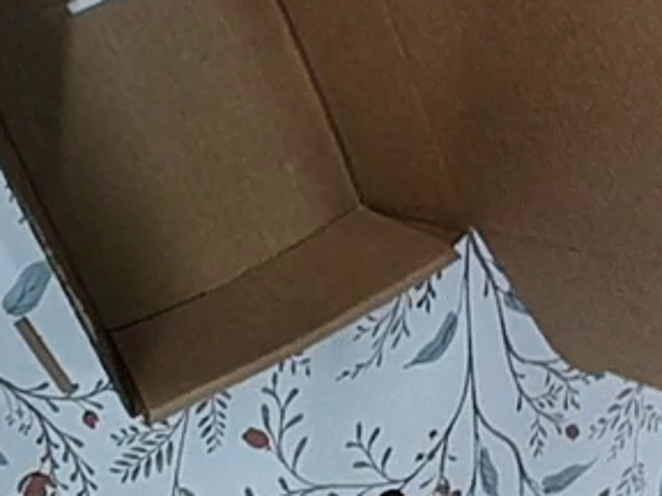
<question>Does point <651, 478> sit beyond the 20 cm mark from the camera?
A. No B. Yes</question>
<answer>B</answer>
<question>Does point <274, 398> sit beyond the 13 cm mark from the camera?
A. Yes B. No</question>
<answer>A</answer>
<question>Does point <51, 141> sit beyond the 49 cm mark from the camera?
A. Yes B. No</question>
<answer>B</answer>
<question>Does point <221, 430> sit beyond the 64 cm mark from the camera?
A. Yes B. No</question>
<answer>B</answer>
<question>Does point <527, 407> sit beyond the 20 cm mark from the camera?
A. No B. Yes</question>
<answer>B</answer>
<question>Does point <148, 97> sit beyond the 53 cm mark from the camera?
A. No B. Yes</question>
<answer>A</answer>
